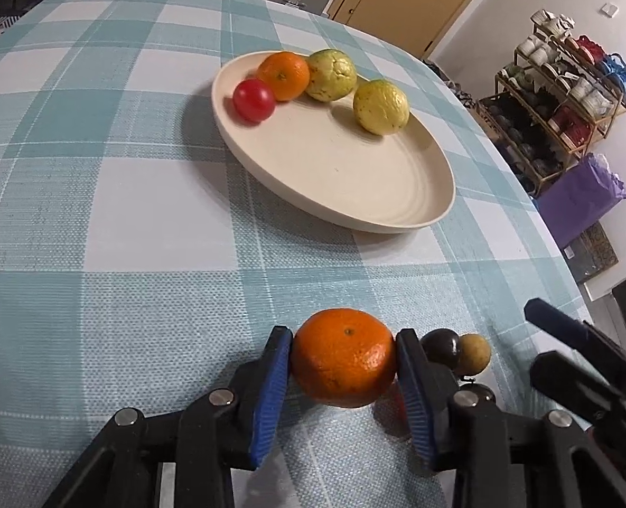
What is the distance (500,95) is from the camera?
163.1 centimetres

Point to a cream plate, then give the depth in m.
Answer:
(379, 185), 0.252 m

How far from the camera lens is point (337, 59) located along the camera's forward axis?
0.25m

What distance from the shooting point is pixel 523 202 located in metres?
0.41

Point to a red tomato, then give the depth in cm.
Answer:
(253, 101), 21.4 cm

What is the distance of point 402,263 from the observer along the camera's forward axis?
221 mm

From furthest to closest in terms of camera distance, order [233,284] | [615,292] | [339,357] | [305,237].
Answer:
[615,292], [305,237], [233,284], [339,357]

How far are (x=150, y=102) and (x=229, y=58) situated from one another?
114 mm

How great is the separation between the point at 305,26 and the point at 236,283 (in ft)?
1.46

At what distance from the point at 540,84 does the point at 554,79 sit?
0.21 meters

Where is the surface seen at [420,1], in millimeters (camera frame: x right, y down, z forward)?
(755, -1904, 1785)

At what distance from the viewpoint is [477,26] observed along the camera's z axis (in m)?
1.84

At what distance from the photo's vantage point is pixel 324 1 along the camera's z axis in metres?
1.32

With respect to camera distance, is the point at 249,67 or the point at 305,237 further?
the point at 249,67

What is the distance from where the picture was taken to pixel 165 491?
0.304ft

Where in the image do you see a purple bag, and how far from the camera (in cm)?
(582,198), 115.8 cm

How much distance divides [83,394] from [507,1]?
2.89 meters

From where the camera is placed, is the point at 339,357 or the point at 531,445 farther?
the point at 339,357

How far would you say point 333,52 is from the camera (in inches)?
10.03

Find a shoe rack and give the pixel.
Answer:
(564, 95)

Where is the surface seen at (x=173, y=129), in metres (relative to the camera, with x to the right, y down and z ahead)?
(-0.097, -0.084, 0.197)
